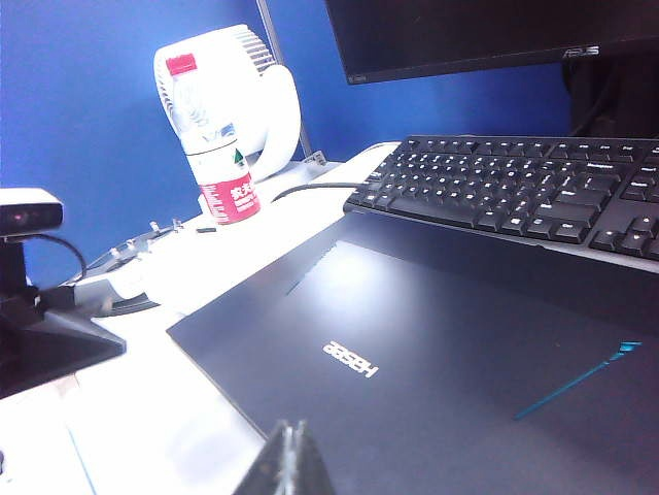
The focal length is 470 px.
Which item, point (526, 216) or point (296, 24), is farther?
point (296, 24)

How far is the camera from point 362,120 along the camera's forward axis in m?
0.842

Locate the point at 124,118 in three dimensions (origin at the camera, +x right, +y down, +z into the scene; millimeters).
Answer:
(-362, -219, 806)

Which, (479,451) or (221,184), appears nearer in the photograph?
(479,451)

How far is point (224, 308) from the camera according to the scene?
41.5cm

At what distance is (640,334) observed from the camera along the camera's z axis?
0.864 feet

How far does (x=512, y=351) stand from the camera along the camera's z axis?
0.918 feet

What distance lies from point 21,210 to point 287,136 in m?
0.496

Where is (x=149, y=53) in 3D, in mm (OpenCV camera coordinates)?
(-319, -332, 810)

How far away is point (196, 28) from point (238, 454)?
2.484ft

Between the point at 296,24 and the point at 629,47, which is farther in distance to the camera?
the point at 296,24

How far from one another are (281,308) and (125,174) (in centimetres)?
57.3

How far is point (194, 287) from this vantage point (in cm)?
50.8

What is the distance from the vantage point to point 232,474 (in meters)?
0.348

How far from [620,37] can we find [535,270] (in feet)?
0.654

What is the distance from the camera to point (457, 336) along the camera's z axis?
30.3 centimetres

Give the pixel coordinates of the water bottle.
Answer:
[218, 144]

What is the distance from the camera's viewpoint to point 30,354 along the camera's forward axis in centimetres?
30.2
